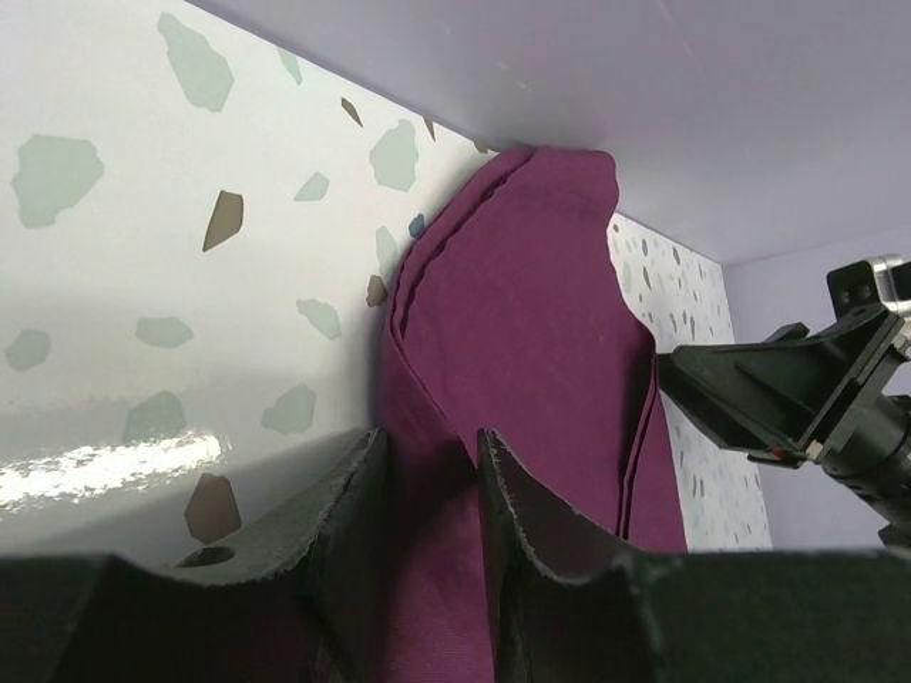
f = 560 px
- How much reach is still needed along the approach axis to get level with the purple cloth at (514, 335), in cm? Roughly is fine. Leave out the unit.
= 7
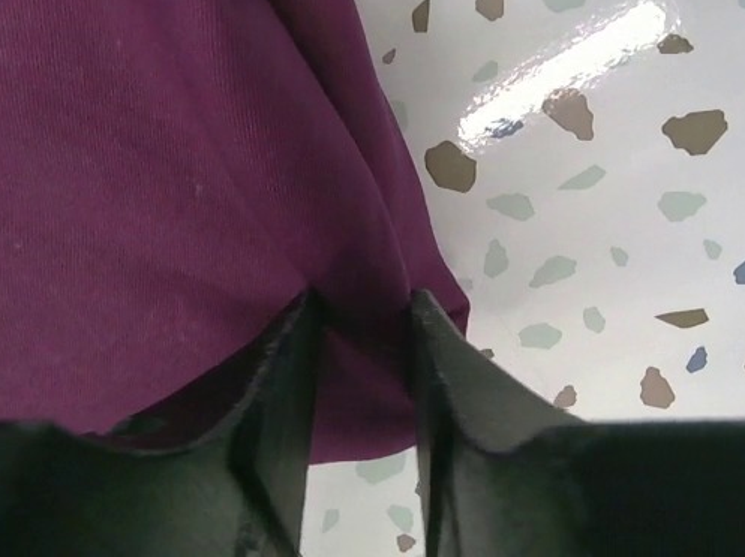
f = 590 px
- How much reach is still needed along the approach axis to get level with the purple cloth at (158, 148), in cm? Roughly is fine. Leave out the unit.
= 4
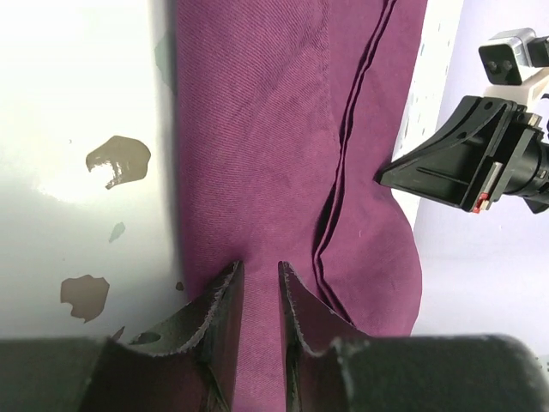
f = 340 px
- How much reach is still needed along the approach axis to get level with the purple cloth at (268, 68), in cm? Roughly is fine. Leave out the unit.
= 3
